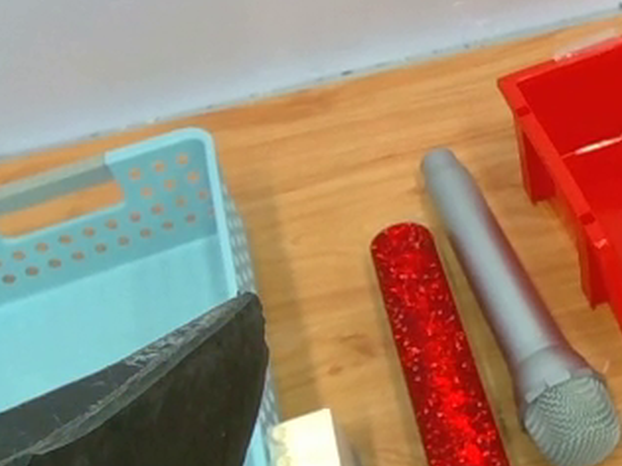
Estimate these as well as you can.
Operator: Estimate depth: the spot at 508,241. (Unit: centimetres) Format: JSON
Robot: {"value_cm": 49.3}
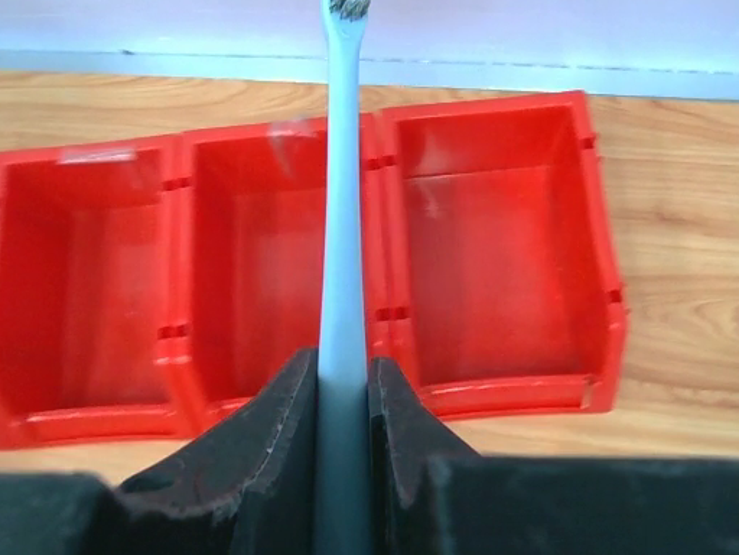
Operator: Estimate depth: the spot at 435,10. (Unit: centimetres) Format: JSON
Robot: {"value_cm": 42.3}
